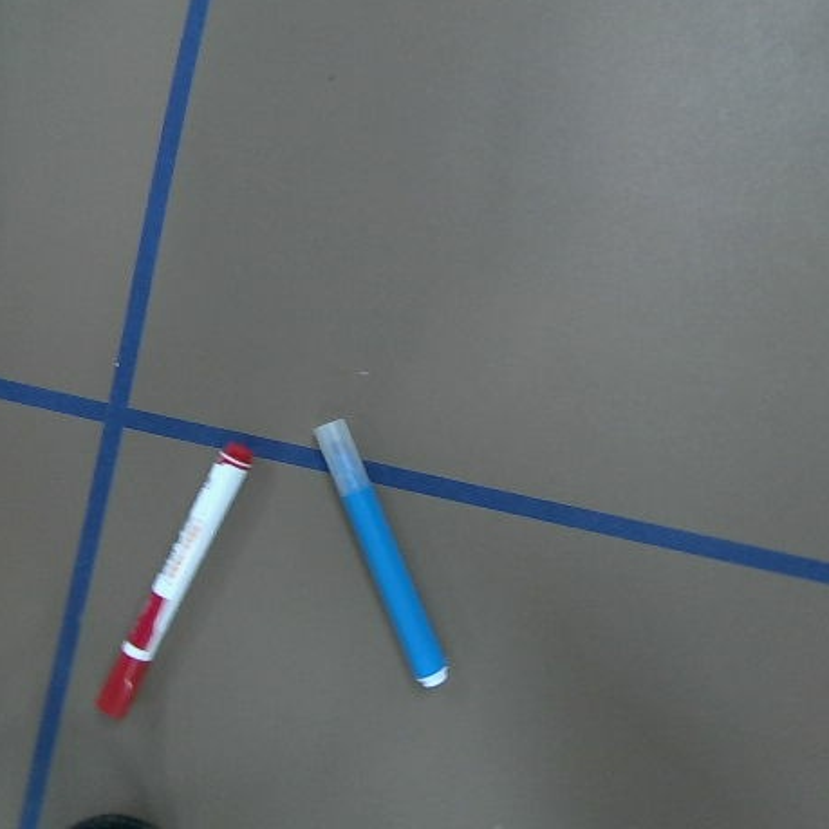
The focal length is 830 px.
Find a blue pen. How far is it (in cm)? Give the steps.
Position in the image: (376, 539)
Endpoints: (328, 422), (436, 684)
Size in pixels = √((436 − 328)² + (684 − 422)²) = 283 px
Real size ≈ 13.4 cm
Depth = focal length × real size / size in pixels = 830 × 13.4 / 283 = 39.3 cm
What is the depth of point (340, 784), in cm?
40.5
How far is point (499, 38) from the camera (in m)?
0.411
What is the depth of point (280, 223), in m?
0.417
